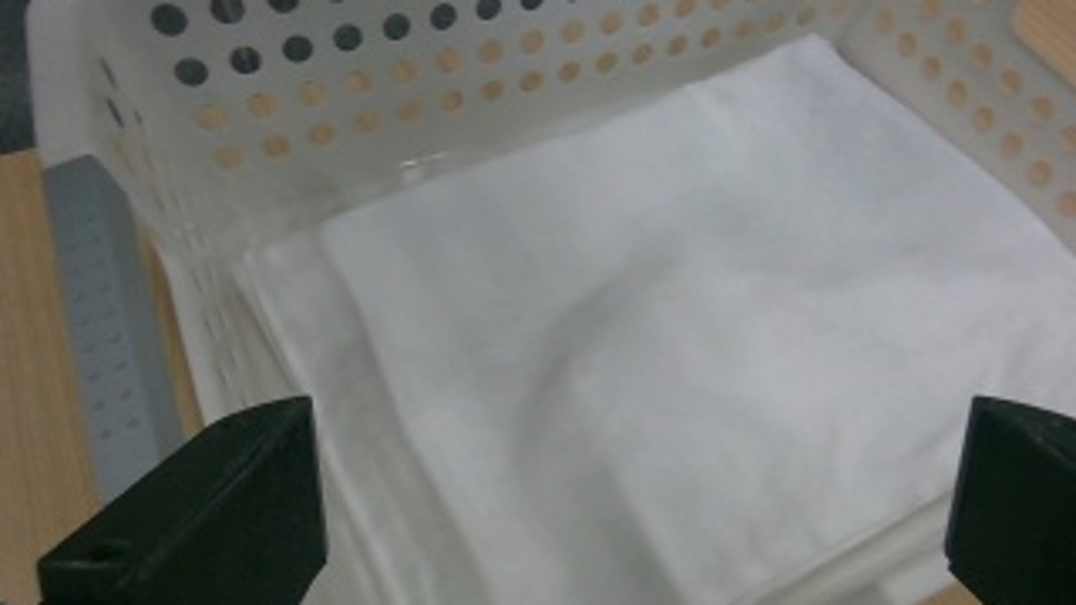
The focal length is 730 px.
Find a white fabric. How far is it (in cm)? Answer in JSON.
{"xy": [697, 307], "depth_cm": 21.2}
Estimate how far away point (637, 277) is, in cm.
22.1
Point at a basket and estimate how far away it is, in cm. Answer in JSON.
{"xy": [250, 99], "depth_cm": 21.6}
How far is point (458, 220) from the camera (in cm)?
23.2
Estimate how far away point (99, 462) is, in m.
0.116
